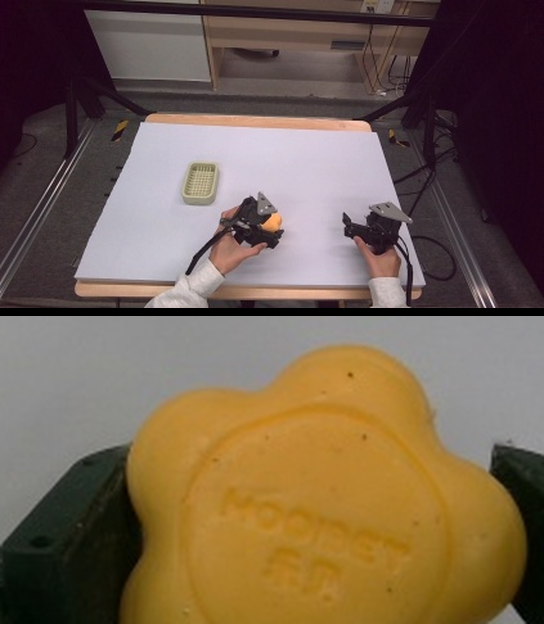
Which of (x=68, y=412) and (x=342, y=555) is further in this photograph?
(x=68, y=412)

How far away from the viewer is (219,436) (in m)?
0.07

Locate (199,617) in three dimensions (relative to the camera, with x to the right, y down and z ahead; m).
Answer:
(-0.010, 0.019, 0.072)

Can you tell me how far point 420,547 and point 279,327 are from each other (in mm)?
124

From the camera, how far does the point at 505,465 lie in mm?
93

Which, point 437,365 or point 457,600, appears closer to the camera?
point 457,600

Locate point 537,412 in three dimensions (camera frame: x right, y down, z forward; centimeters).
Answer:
(8.1, -1.8, 16.8)

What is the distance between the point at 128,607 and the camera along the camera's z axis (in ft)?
0.26

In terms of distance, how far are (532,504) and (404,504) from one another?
0.088 feet

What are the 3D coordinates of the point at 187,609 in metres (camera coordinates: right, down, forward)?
(-0.011, 0.019, 0.072)

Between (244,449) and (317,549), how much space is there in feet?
0.05

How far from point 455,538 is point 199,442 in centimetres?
3.7

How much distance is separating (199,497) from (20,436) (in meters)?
0.11

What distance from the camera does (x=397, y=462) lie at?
7.3 centimetres

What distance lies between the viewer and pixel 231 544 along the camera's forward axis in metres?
0.07

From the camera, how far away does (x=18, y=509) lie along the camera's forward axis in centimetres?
15.6

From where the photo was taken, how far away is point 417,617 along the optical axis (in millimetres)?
72

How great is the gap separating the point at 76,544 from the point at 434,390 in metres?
0.13

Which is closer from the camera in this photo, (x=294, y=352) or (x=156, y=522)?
(x=156, y=522)

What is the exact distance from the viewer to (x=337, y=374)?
7.8cm

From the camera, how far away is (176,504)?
0.245 feet
